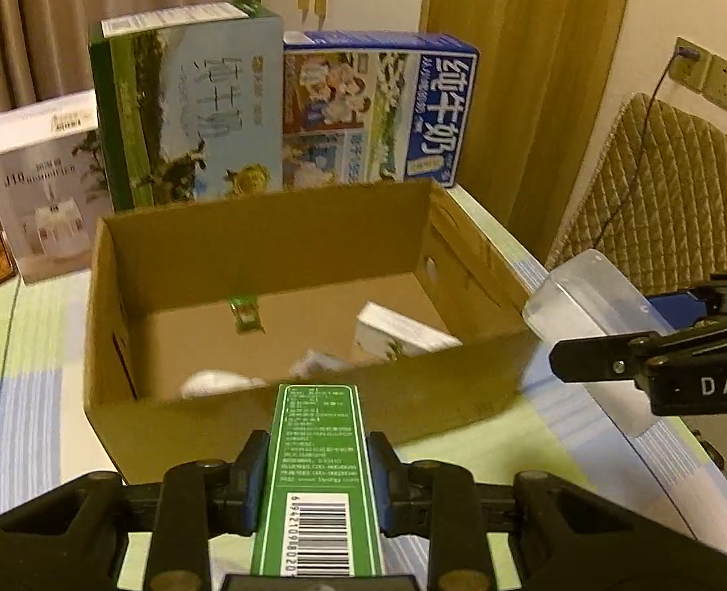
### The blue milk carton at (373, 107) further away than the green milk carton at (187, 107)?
yes

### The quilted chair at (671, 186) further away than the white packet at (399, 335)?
yes

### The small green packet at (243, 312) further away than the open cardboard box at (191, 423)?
yes

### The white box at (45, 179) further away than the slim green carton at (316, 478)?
yes

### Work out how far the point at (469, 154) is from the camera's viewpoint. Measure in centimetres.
approx. 86 centimetres

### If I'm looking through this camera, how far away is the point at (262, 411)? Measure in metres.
approx. 0.30 metres

